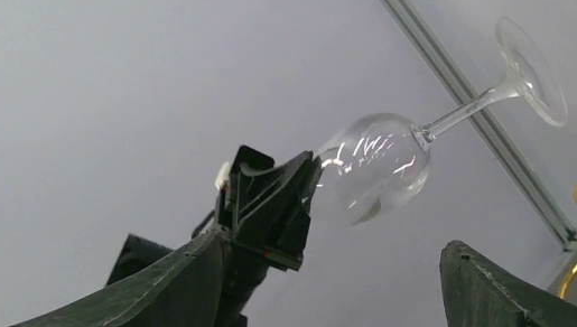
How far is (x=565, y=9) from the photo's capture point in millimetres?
619

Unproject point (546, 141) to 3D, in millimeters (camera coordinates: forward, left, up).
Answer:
(795, -444, 39)

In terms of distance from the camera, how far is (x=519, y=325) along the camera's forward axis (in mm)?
79

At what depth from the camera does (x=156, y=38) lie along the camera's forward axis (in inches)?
29.47

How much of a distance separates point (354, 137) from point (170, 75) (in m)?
0.488

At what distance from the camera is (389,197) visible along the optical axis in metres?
0.316

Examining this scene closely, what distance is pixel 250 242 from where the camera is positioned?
0.372m

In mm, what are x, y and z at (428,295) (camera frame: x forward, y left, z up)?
(822, -247, -232)

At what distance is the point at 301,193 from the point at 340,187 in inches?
1.40

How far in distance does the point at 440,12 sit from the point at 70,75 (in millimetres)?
577

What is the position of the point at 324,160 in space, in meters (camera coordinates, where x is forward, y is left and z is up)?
(0.344, -0.026, 0.002)

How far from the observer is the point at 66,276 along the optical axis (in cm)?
68.1

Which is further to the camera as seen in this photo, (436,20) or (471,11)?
(436,20)

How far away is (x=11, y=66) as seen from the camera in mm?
694

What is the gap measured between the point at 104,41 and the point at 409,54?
1.620ft

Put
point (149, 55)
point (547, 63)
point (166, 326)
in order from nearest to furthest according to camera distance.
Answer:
point (166, 326) < point (547, 63) < point (149, 55)

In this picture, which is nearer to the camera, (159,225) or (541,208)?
(159,225)

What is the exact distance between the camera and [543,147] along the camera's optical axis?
0.808m

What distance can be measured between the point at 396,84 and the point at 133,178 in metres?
0.458

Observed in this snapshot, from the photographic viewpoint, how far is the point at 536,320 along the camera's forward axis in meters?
0.078

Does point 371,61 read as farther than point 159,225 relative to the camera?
Yes

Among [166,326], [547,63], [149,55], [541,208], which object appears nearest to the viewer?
[166,326]

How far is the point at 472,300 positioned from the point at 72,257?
67.5 centimetres
